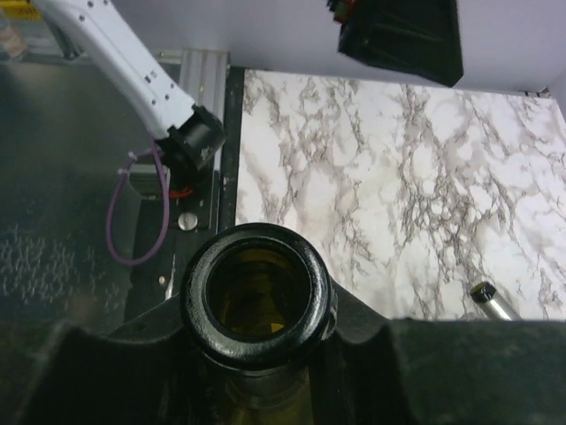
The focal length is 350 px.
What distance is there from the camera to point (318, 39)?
68.5 cm

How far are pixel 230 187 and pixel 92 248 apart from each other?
23.5cm

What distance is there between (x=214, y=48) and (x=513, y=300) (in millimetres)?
727

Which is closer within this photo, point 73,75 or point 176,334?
point 176,334

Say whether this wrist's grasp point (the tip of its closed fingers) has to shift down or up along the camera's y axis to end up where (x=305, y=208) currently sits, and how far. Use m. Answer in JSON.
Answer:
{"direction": "up", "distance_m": 0.031}

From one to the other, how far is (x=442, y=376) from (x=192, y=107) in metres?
0.485

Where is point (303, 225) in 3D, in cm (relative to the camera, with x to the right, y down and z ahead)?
(3.0, 1.7, 58.5)

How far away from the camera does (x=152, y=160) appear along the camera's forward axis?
590 mm

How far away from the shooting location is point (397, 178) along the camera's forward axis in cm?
64.3

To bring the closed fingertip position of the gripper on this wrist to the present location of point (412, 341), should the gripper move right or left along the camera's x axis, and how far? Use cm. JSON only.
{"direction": "right", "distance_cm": 1.8}

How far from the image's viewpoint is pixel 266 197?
1.959 ft

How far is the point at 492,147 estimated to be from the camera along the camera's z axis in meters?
0.701

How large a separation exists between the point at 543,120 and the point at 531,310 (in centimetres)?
43.4

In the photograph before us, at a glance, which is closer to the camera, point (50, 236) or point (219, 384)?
point (219, 384)

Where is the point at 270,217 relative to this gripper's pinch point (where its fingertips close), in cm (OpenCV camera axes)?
(-2.0, -1.6, 43.4)

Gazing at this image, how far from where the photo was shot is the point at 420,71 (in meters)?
0.218

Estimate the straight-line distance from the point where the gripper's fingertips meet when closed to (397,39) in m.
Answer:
0.151

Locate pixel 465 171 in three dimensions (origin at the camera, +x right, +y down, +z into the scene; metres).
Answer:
(0.349, -0.085, 0.669)

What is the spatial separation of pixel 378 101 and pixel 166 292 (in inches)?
21.47

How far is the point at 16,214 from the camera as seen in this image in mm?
530

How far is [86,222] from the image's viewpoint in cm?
53.9

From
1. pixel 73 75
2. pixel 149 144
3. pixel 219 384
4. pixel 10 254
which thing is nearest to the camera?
pixel 219 384

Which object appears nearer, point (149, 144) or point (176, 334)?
point (176, 334)

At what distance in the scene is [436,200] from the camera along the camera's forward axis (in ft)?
2.082

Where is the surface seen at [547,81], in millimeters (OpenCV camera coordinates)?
(614, -311, 801)

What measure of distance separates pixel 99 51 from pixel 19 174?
307 millimetres

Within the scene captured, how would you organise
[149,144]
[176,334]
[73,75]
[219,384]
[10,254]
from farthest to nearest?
[73,75]
[149,144]
[10,254]
[219,384]
[176,334]
